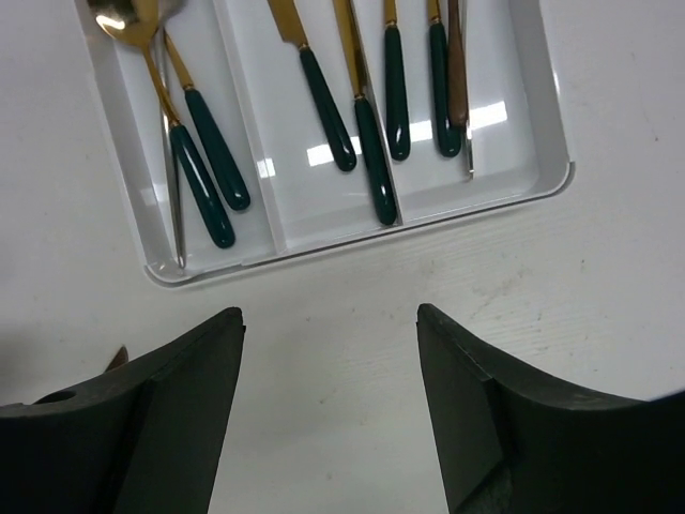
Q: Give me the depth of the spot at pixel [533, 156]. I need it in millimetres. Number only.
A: 282
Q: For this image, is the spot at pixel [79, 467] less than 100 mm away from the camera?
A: yes
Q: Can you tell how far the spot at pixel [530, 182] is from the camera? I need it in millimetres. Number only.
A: 285
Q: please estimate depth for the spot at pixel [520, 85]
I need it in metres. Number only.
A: 0.277
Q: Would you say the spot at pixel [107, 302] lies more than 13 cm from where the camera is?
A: yes
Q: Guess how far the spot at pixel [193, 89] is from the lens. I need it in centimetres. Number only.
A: 27.3
